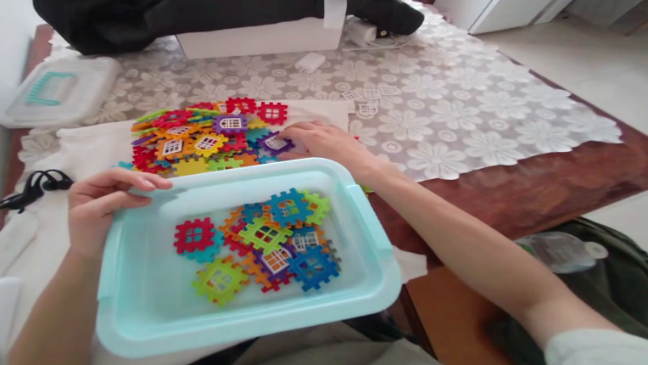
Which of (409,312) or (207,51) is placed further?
(409,312)

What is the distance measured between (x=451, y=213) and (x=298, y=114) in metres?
0.29

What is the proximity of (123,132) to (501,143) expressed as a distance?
62.3cm

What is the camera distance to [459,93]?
21.59 inches

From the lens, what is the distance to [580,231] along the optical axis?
0.70 m

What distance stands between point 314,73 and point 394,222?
1.327 feet

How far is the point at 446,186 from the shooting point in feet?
1.47

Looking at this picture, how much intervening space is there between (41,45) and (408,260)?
3.117 feet

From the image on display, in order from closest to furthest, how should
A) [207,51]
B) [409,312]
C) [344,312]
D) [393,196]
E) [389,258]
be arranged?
[344,312] → [389,258] → [393,196] → [207,51] → [409,312]

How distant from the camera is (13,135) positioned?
390 mm

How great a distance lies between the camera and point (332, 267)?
0.34 metres

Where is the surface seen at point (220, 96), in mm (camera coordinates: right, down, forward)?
(-198, -218, 468)

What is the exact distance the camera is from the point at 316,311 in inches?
8.80

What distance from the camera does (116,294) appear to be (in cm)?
21.1

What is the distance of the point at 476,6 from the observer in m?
1.77

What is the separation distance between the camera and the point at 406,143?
47.2cm

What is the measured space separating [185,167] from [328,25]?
1.379 ft

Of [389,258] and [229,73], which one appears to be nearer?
[389,258]

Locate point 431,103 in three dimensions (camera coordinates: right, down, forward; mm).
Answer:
(198, -197, 525)

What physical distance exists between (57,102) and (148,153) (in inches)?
11.19

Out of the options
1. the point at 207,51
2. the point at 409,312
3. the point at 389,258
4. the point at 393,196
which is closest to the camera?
the point at 389,258

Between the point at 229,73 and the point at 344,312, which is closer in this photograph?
the point at 344,312

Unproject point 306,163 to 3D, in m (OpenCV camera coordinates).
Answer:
(-0.019, -0.027, 0.284)
